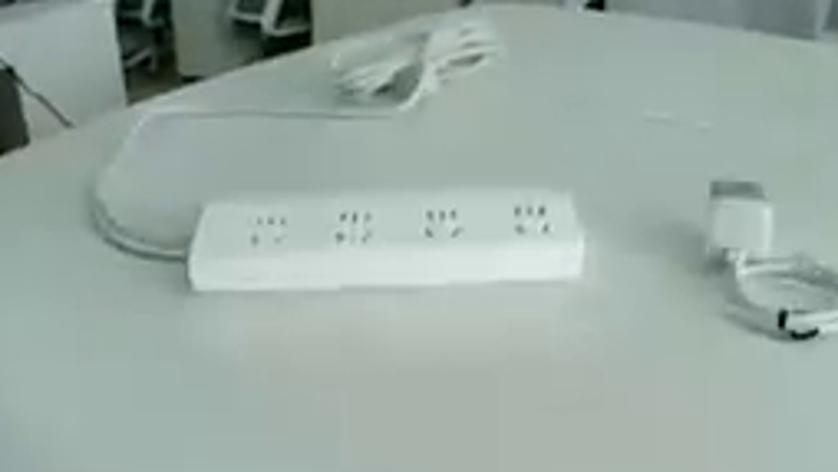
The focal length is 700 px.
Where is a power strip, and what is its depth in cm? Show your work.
Pixel: (384, 236)
Endpoints: (191, 246), (580, 233)
Size in the image = √((580 - 191)² + (246 - 233)²) = 389 px
Real size ≈ 20.2 cm
Depth = focal length × real size / size in the image = 700 × 20.2 / 389 = 36.3 cm
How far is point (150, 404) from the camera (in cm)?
26.2
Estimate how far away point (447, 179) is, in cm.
48.1
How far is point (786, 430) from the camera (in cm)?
25.3
